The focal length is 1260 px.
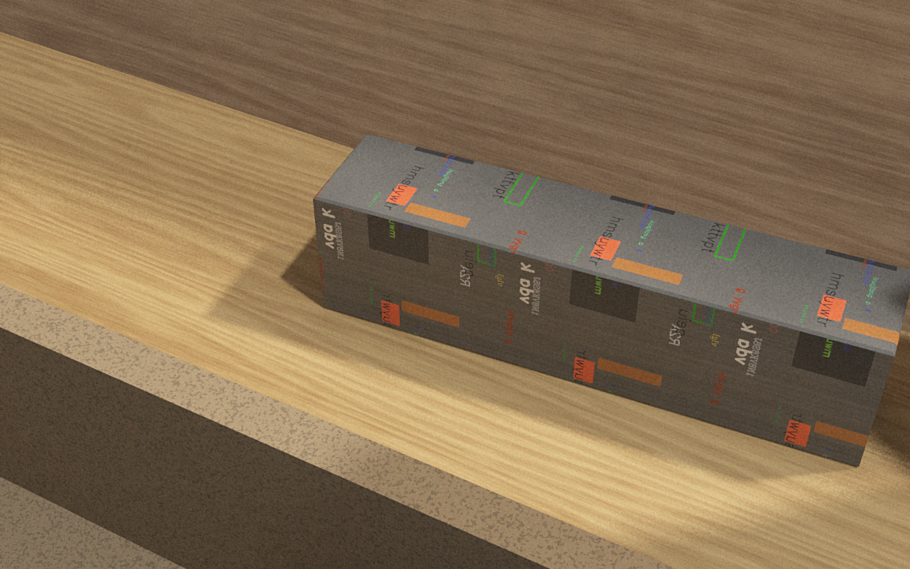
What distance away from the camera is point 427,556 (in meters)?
0.284

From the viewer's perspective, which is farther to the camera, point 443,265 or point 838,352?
point 443,265

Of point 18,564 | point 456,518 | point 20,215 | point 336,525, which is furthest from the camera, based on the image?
point 20,215

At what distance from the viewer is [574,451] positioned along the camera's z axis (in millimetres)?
384

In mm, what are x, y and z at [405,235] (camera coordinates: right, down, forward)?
(-15, -15, 394)

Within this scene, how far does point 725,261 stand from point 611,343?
0.043 m

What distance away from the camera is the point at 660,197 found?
570 millimetres

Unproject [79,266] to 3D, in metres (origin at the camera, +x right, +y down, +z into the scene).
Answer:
(-0.133, -0.006, 0.449)

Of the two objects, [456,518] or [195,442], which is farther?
[195,442]

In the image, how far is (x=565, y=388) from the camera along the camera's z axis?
0.404 metres

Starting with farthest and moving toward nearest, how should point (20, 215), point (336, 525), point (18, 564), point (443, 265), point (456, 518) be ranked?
point (20, 215) > point (443, 265) > point (18, 564) > point (336, 525) > point (456, 518)

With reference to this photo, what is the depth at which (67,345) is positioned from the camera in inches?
12.31

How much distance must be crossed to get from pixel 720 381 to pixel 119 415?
0.576 ft

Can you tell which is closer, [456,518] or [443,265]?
[456,518]

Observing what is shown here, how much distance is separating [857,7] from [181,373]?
29.9 cm

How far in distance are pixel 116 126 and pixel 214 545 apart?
0.778 feet

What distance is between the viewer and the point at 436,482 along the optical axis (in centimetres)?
28.0

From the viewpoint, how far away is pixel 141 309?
43.2cm

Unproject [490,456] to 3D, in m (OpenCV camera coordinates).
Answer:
(0.011, 0.052, 0.383)

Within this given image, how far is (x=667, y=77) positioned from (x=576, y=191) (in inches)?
5.87

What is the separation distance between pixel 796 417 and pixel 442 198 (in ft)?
0.417

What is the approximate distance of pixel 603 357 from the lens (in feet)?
1.288

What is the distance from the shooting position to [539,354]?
403 mm
